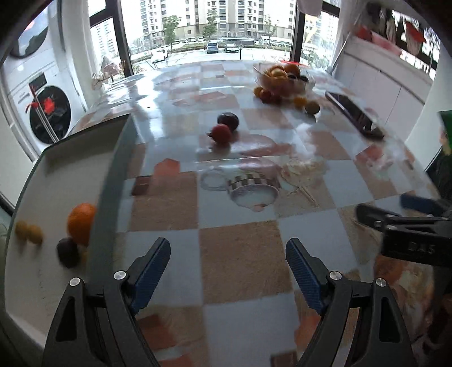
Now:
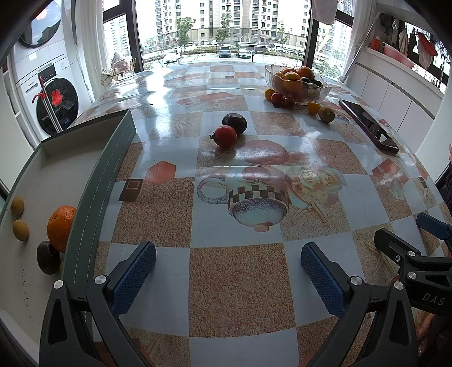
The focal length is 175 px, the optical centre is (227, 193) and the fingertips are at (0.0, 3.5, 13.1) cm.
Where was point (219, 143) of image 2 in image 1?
[216, 140]
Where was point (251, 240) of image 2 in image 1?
[250, 218]
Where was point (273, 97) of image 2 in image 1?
[262, 94]
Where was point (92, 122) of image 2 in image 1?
[94, 128]
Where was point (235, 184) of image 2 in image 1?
[232, 174]
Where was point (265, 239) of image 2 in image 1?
[261, 218]
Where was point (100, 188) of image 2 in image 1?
[114, 186]
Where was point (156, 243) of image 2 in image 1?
[169, 228]
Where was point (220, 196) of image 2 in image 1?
[220, 185]
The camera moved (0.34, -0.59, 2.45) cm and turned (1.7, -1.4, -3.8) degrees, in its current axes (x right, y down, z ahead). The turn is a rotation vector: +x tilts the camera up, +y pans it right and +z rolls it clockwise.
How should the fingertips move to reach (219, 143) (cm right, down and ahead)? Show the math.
Match in image 1: (216, 140)
Lens distortion: small
Without the rotation = (216, 140) rotated by (-1.7, 1.4, 3.8) degrees = (224, 145)
Parallax in x = 224 - 219 = 5 px, too small to triangulate
Depth by eye ≈ 16.8 cm
Right of the camera = (x - centre x) · depth / focal length = (219 - 227) · 16.8 / 175 = -0.8 cm
Down from the camera = (y - centre y) · depth / focal length = (143 - 193) · 16.8 / 175 = -4.8 cm
Offset = (right, down, depth) - fingertips = (-0.8, -4.8, 16.8) - (0.0, 3.5, 13.1) = (-0.8, -8.3, 3.7) cm
Would the fingertips close on that exact spot? no
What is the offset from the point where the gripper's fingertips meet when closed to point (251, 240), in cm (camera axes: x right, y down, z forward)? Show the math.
Match in image 1: (250, 218)
Lens distortion: small
Without the rotation = (250, 218) rotated by (-1.7, 1.4, 3.8) degrees = (253, 225)
Parallax in y = 225 - 240 = -15 px
Pixels from centre = 225 - 193 = 32 px
Depth = (focal length · move down - pixels from centre · move ahead) / parallax = (175 · (-0.59) - 32 · 2.45) / (-15) = (-103.25 - 78.4) / (-15) = -181.65 / (-15) = 12.1 cm
Right of the camera ≈ 1.8 cm
Down from the camera ≈ 3.4 cm
Offset = (right, down, depth) - fingertips = (1.8, 3.4, 12.1) - (0.0, 3.5, 13.1) = (1.8, -0.1, -1.0) cm
Would the fingertips close on that exact spot? yes
